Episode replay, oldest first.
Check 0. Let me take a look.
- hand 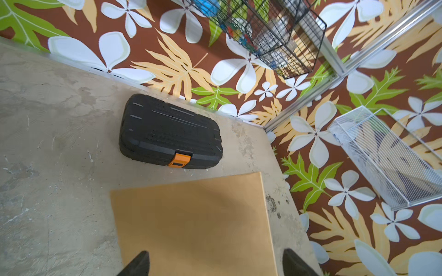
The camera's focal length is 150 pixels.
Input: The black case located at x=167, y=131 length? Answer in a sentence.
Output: Judging from the image, the black case located at x=167, y=131 is about 9.3 in long.
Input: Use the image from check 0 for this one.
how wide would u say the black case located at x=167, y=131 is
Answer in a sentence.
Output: The black case located at x=167, y=131 measures 5.5 in across.
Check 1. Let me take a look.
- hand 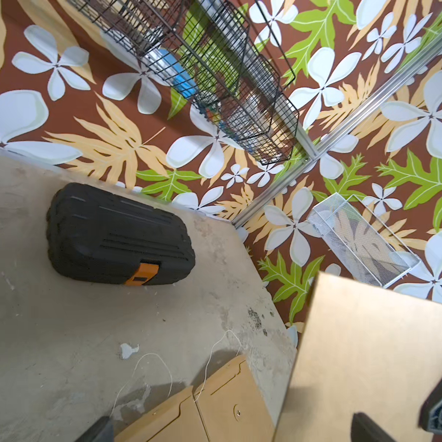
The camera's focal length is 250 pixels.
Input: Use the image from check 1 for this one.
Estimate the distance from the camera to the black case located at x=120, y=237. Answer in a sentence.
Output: The black case located at x=120, y=237 lies at roughly 15.0 in from the camera.
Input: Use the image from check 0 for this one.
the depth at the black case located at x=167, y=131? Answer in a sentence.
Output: The distance from the camera to the black case located at x=167, y=131 is 13.3 in.
